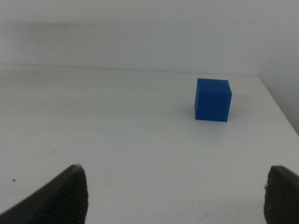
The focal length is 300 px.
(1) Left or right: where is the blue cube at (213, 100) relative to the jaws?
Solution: Right, no doubt.
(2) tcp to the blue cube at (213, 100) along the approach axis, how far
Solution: Something like 32.7 centimeters.
